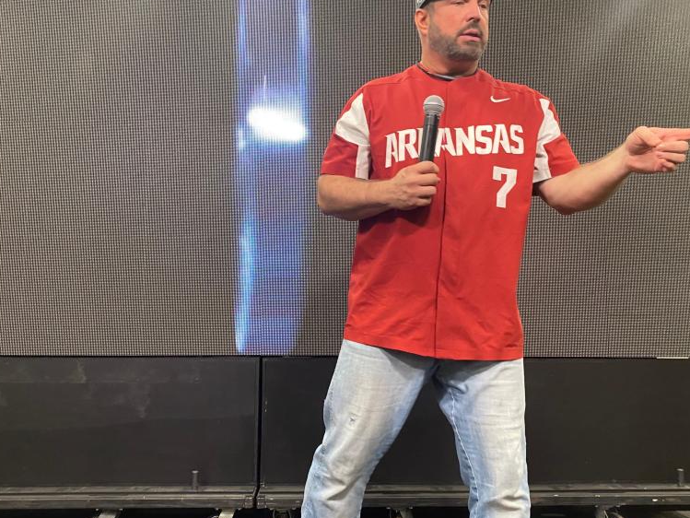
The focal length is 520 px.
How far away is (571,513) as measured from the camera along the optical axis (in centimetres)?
194

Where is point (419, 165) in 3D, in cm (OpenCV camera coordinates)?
(14, -18, 98)

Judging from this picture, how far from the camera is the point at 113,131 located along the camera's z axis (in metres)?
1.87

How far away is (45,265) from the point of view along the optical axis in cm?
184

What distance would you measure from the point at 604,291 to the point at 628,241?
0.67 ft

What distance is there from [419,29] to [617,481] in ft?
5.32

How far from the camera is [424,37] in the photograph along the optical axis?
1213 mm

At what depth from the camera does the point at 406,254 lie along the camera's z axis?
109 centimetres

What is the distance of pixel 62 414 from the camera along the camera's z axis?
1.77m

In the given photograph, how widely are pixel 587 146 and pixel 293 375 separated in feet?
4.42

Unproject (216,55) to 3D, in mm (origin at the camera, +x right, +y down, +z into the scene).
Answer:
(-466, -733, 1887)

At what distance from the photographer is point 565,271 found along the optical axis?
73.5 inches

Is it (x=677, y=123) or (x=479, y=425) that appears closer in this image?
(x=479, y=425)

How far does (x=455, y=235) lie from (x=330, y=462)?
1.76 ft

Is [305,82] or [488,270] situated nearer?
[488,270]

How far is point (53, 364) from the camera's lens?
1801 millimetres

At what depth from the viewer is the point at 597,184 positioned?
1079 millimetres

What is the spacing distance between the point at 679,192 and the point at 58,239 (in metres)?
2.26

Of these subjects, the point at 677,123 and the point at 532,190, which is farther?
the point at 677,123

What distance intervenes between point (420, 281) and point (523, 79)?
1.19 m

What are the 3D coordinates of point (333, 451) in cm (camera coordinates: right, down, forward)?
(-2, 40, 106)
